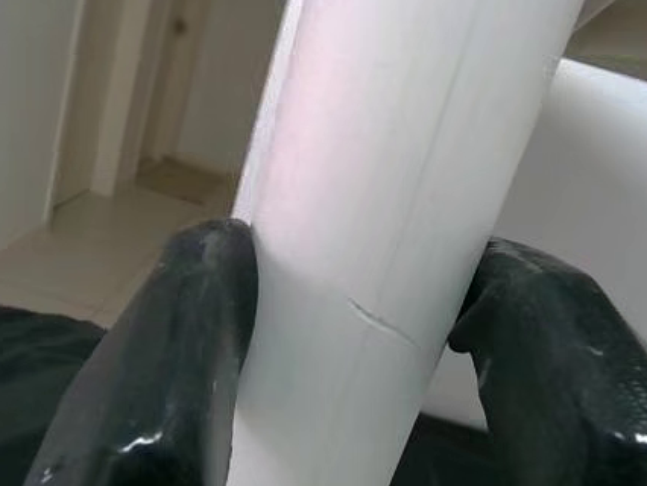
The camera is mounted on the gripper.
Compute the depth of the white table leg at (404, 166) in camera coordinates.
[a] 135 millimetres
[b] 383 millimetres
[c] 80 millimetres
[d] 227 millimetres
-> c
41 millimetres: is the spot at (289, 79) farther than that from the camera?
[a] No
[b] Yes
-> b
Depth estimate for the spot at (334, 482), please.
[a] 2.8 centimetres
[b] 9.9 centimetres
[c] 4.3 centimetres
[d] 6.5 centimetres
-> b
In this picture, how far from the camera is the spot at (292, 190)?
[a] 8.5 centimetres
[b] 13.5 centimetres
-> a
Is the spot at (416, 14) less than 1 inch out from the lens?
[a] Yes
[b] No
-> b
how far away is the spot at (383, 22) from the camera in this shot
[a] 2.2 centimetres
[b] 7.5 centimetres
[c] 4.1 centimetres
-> b
